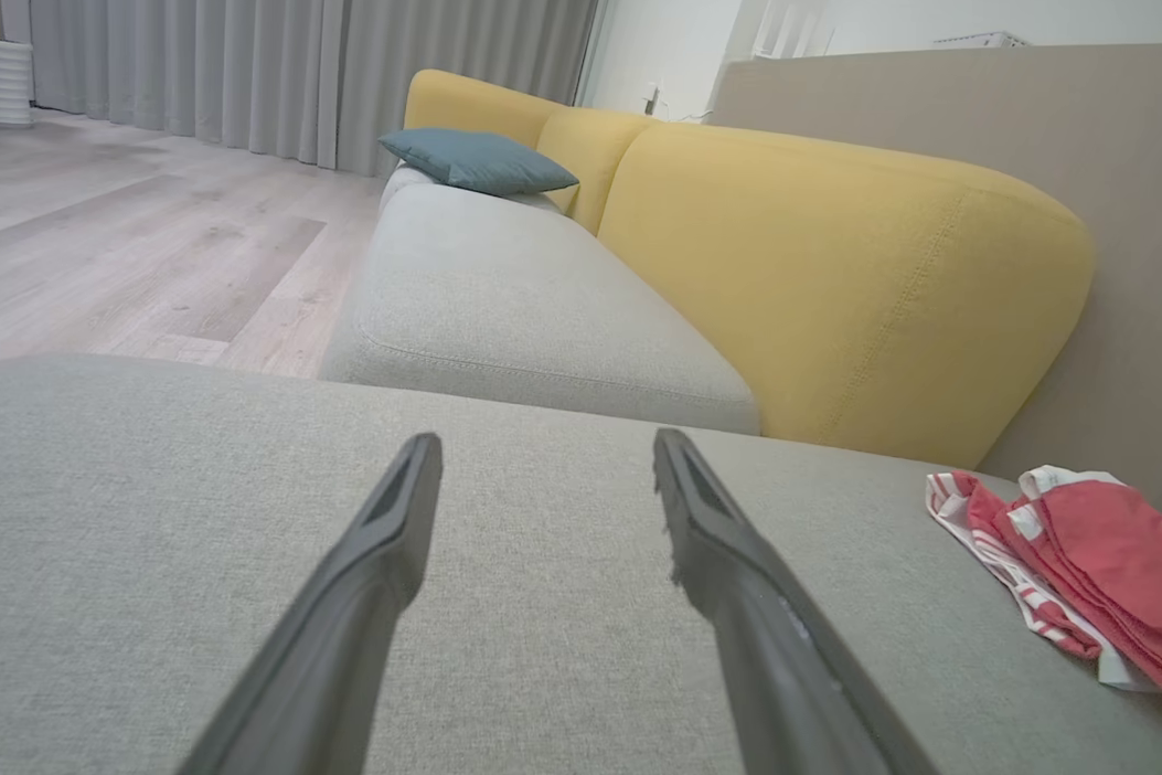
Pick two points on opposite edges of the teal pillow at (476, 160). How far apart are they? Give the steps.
Real size ~ 65.2 cm
Edge pixels: (379, 140), (577, 182)
Size in pixels = sqrt((577 - 379)**2 + (182 - 140)**2) = 202 px
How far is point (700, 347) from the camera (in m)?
0.80
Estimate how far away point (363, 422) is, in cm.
37.2
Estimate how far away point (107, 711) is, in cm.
17.7
